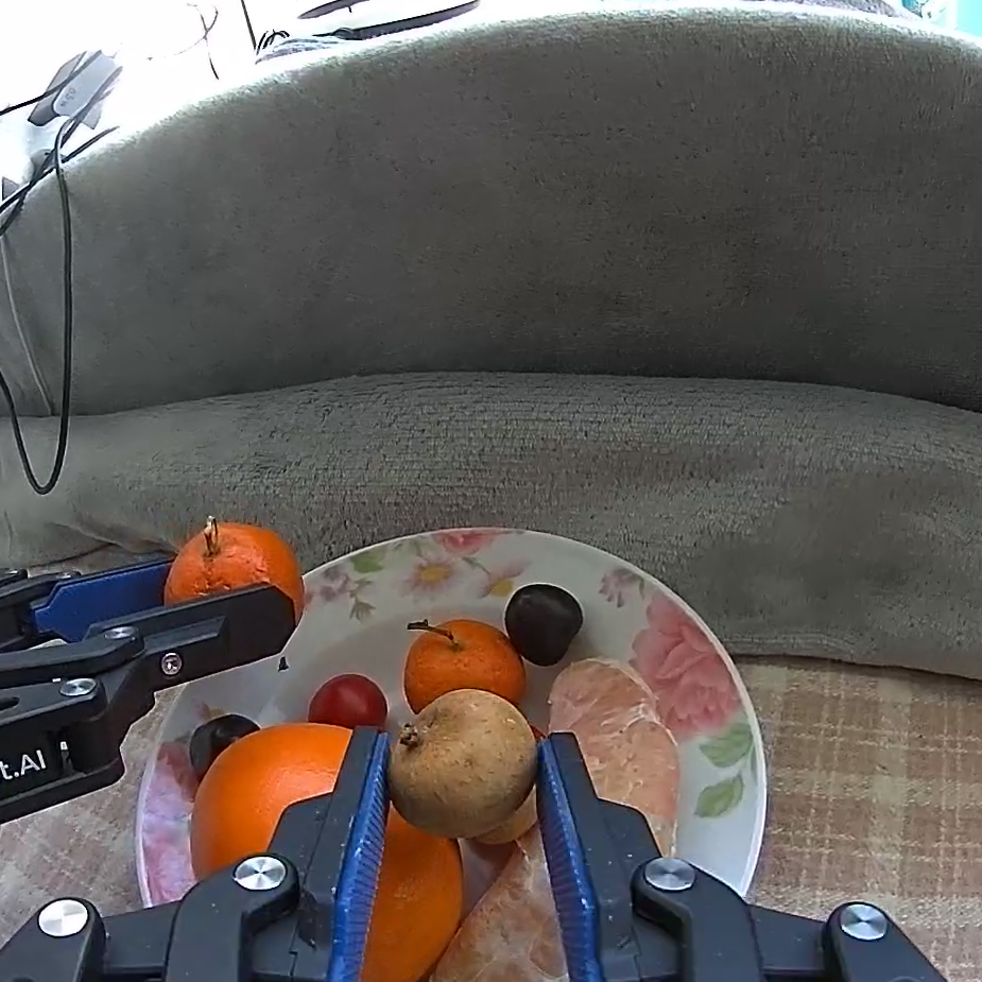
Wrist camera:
Input: So to get the small mandarin at [463, 666] to the small brown round fruit at [463, 761], are we moving it closer to the camera or farther from the camera?
Output: closer
Input: Does the small brown round fruit at [463, 761] come in wider than 40 mm? (yes/no)
Output: no
Input: How must the small mandarin at [463, 666] translate in the camera frame (left/right, up/down, forward/back) to arrive where the cherry tomato at [348, 703] is? I need it in millimetres. No need to be exact.
Output: left: 35 mm, down: 13 mm, forward: 11 mm
